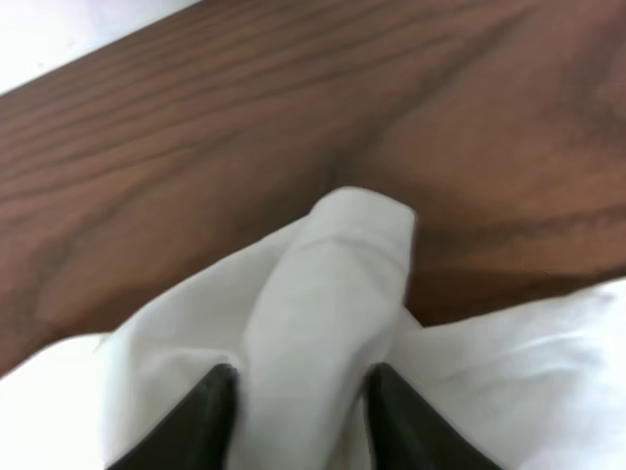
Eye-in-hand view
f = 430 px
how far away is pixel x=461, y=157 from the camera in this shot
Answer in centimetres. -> In camera coordinates, pixel x=461, y=157 has a depth of 13.6 centimetres.
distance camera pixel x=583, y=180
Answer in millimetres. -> The camera sees pixel x=583, y=180 at a depth of 126 millimetres.
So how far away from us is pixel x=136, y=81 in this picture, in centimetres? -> Pixel x=136, y=81 appears at a camera distance of 17.1 centimetres.
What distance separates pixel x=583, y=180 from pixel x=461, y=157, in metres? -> A string stretched from pixel x=583, y=180 to pixel x=461, y=157 would measure 0.035 metres.
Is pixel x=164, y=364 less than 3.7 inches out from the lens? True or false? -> False.
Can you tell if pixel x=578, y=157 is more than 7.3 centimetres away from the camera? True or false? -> True.
